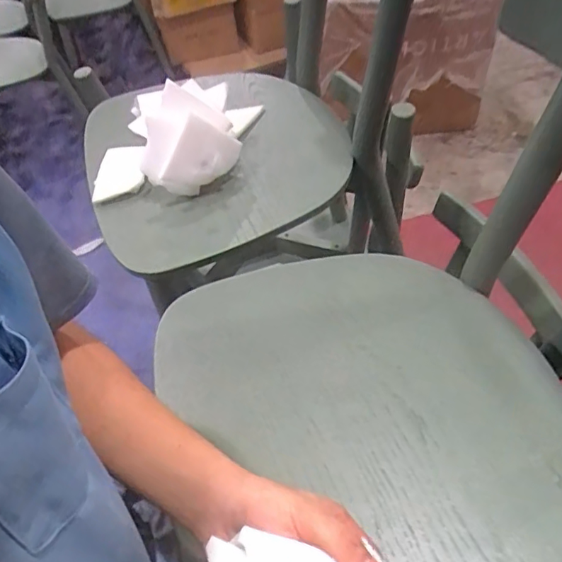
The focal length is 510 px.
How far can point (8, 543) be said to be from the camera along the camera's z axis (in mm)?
255

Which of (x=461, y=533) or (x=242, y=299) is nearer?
(x=461, y=533)

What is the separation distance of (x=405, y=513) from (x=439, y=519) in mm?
30

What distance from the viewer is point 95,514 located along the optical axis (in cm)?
31.6

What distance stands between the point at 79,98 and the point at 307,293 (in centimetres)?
241.5

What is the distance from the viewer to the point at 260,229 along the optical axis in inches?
26.96

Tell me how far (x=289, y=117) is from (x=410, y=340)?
517mm

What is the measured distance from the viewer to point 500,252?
570 mm

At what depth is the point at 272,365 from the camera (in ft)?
1.912

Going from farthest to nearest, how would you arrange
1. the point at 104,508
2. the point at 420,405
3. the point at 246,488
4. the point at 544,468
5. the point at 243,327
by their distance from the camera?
the point at 243,327, the point at 420,405, the point at 544,468, the point at 246,488, the point at 104,508

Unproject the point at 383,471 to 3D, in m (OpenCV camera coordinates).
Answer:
(0.101, 0.187, 0.499)

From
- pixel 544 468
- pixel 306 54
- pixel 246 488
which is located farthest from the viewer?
pixel 306 54

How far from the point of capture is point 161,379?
1.861 feet

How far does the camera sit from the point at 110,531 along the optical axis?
32.7 cm

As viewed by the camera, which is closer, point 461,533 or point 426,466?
point 461,533

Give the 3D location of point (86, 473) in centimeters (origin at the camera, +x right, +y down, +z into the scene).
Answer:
(-11.8, 11.6, 30.9)

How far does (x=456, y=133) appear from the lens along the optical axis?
7.551 feet

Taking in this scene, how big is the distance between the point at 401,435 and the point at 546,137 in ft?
1.024

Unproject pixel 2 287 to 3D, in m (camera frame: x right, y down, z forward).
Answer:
(-0.153, 0.004, 0.280)

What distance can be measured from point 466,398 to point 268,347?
8.77 inches

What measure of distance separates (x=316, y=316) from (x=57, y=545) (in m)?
0.387

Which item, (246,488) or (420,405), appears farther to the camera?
(420,405)

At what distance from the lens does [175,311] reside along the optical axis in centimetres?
62.1
